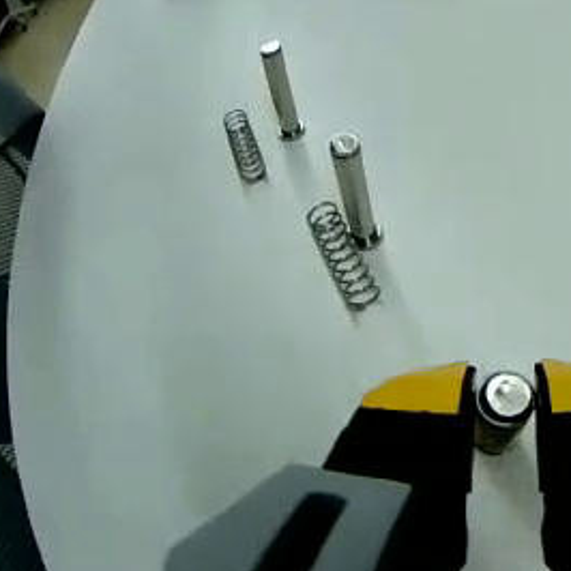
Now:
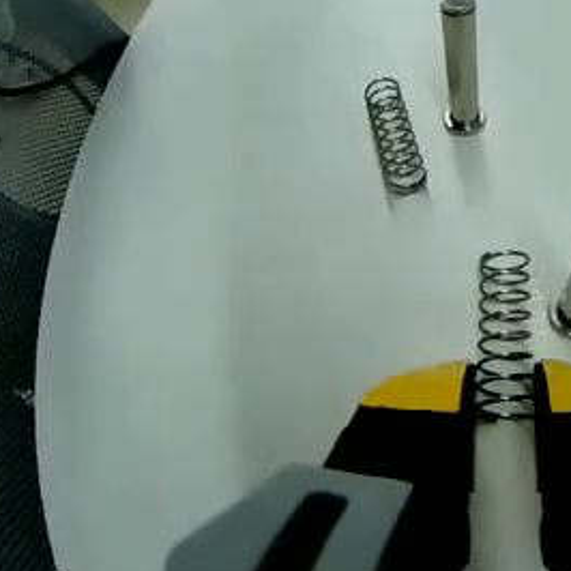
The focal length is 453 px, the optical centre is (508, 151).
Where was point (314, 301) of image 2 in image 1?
[204, 258]
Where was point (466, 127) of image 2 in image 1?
[292, 134]
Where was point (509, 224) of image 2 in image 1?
[323, 190]
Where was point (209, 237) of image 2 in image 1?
[131, 235]
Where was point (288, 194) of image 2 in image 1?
[181, 197]
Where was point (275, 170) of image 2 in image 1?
[171, 185]
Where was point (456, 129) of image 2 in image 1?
[286, 136]
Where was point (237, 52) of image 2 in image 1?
[134, 112]
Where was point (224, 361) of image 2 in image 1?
[149, 309]
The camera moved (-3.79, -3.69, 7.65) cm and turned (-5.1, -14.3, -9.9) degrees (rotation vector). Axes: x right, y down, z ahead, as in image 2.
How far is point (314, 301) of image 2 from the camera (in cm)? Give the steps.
Match in image 1: (204, 258)
Lens distortion: too large to triangulate
Depth ≈ 13.2 cm
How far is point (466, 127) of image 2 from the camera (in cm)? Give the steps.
Match in image 1: (292, 134)
Lens distortion: too large to triangulate
Depth ≈ 18.0 cm
